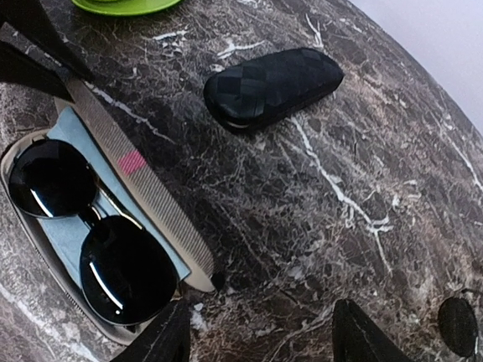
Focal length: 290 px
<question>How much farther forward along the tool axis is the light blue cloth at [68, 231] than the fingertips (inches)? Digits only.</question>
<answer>2</answer>
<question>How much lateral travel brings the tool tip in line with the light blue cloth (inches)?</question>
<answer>5 to the left</answer>
